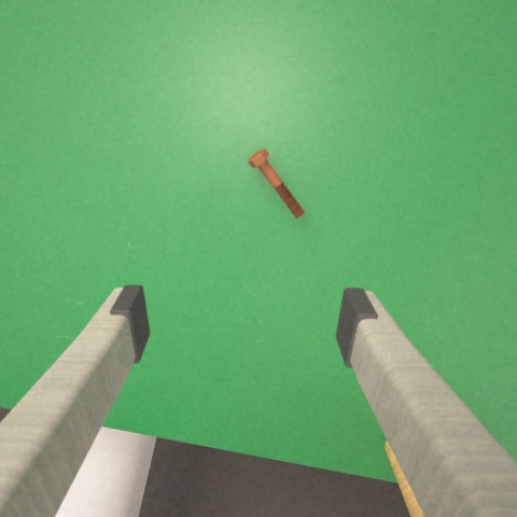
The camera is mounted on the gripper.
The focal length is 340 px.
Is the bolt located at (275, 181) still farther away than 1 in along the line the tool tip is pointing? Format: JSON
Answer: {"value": true}
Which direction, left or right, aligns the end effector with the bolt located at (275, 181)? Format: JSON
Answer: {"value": "right"}
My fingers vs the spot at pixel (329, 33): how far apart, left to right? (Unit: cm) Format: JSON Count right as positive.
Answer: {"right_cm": 3.0}
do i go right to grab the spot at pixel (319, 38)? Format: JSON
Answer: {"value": true}
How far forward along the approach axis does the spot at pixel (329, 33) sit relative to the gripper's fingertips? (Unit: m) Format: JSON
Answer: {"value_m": 0.054}
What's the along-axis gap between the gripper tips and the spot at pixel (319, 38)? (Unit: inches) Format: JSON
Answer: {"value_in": 2.1}
